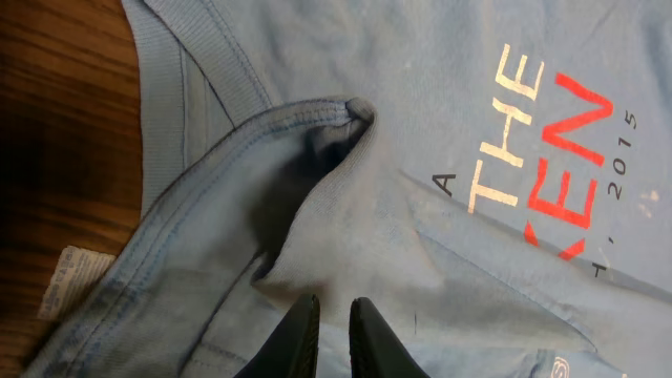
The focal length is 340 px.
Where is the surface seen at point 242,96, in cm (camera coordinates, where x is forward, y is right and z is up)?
(13.9, -3.9, 3.8)

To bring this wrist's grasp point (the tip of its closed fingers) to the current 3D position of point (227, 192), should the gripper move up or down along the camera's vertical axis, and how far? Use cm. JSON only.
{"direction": "up", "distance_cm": 3.3}

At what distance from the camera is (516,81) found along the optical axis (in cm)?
19.0

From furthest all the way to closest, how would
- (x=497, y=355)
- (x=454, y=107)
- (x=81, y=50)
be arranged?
(x=497, y=355)
(x=454, y=107)
(x=81, y=50)

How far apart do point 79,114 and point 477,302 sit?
20.1 cm

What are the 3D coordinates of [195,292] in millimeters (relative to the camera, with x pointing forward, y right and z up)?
(136, -56, -41)

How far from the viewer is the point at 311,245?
0.143 metres

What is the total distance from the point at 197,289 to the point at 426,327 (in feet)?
0.374

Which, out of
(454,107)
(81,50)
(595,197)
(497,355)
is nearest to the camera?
(81,50)

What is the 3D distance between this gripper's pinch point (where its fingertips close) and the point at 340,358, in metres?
0.075

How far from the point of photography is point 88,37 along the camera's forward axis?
11.9 cm

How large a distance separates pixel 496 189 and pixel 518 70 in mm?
68

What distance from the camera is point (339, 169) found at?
0.474 feet

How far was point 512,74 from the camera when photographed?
0.189m

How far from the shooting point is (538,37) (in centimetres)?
19.4

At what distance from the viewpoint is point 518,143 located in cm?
19.3

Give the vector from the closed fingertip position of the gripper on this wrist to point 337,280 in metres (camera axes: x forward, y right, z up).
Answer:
(0.056, 0.001, -0.007)

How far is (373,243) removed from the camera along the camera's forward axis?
15.7cm

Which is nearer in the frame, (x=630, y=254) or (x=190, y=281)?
(x=190, y=281)

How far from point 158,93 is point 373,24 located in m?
0.098

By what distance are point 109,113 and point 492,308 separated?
0.673 feet

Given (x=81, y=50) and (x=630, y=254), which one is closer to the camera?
(x=81, y=50)

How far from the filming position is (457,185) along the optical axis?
179 mm

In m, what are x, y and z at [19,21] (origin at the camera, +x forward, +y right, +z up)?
(0.113, -0.106, 0.056)

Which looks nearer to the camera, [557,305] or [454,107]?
[454,107]

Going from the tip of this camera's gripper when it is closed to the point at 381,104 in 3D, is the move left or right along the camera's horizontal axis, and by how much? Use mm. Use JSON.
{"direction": "right", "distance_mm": 22}

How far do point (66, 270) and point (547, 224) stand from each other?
9.42 inches
